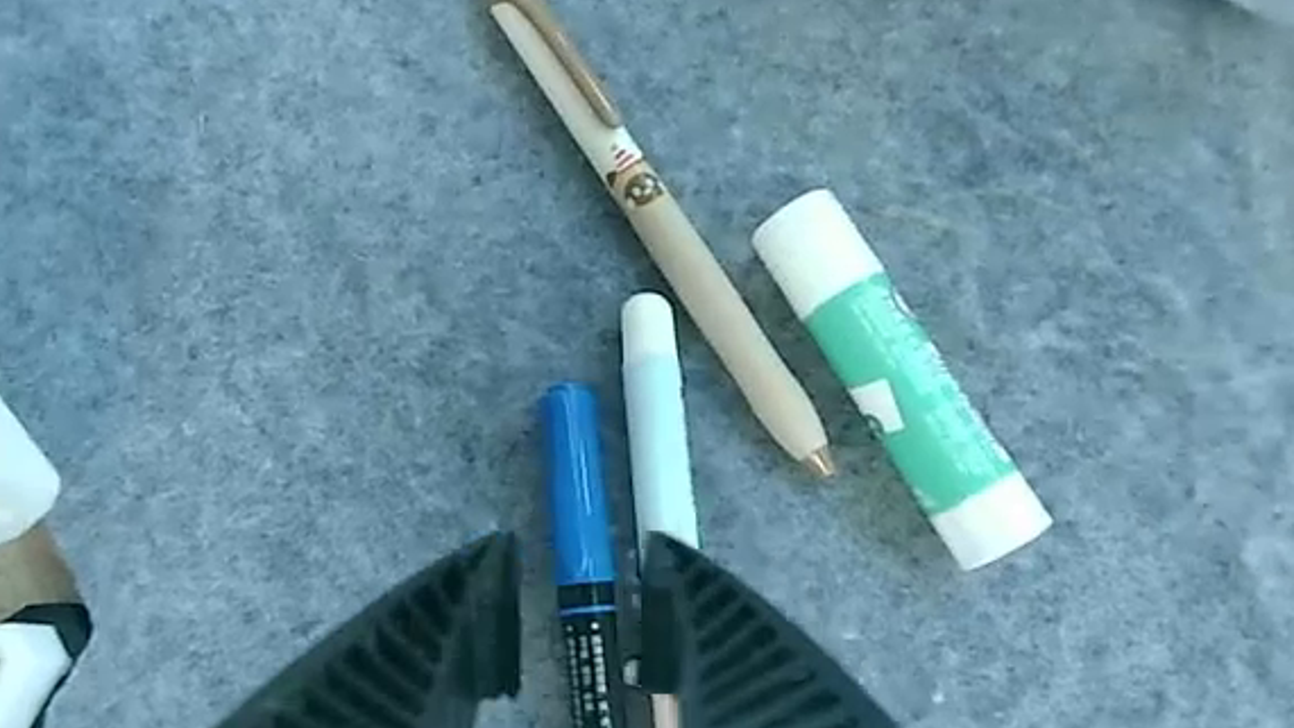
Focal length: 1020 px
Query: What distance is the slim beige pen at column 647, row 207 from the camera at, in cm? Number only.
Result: 21.7
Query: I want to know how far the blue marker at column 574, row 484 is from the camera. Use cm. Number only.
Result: 20.2
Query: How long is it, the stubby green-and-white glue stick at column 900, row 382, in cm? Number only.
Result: 8.0
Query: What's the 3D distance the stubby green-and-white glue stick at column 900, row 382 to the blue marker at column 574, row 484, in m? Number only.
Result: 0.067
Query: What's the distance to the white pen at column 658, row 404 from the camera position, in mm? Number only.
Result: 206
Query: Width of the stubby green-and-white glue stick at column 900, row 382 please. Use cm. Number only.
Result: 1.9
